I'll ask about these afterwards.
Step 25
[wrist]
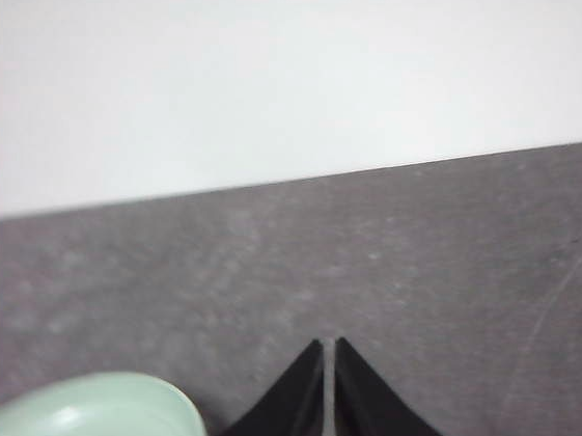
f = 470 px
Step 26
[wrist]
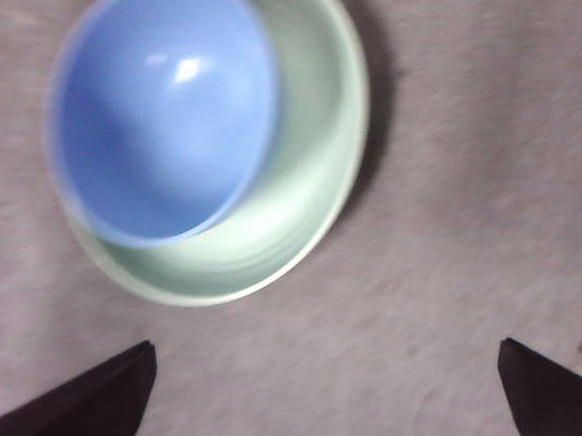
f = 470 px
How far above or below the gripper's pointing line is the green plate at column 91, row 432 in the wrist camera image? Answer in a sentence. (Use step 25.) Offset is 16.9 cm down.
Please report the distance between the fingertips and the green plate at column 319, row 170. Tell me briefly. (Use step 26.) 15.6 cm away.
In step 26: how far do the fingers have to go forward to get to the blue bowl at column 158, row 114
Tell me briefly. 20.3 cm more.
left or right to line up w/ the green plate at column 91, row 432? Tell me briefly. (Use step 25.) Left for the green plate at column 91, row 432.
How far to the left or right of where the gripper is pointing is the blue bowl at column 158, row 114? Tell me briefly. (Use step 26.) About 10.8 cm to the left, I think.
